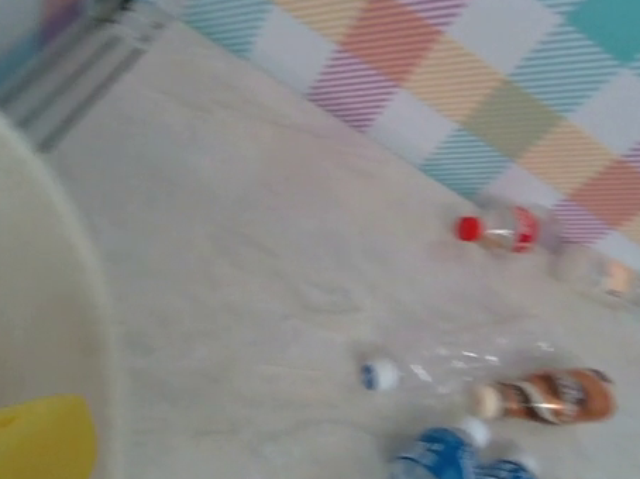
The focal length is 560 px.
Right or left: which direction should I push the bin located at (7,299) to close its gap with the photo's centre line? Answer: right
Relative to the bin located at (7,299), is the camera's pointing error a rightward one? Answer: yes
